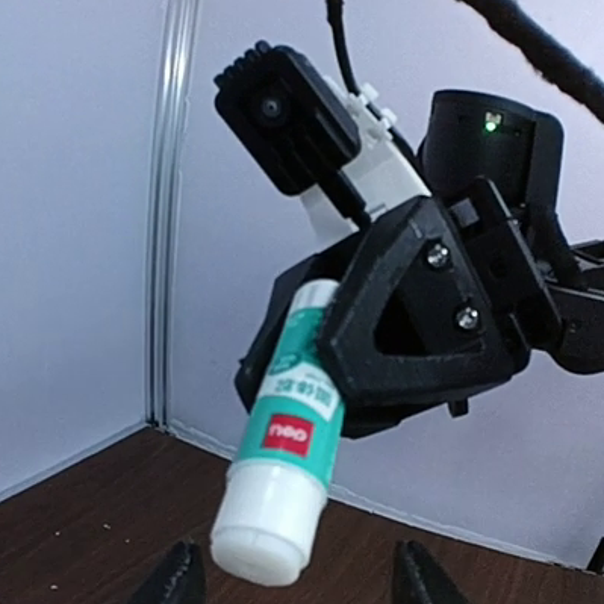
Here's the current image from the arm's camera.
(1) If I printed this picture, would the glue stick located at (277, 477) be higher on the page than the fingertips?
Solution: Yes.
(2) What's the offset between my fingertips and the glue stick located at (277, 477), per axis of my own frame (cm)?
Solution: 0 centimeters left, 2 centimeters up and 0 centimeters forward, gripper frame.
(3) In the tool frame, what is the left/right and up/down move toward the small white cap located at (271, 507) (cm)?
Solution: 0 centimeters left and 2 centimeters up should do it.
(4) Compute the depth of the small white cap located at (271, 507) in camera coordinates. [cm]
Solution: Its depth is about 8 centimeters.
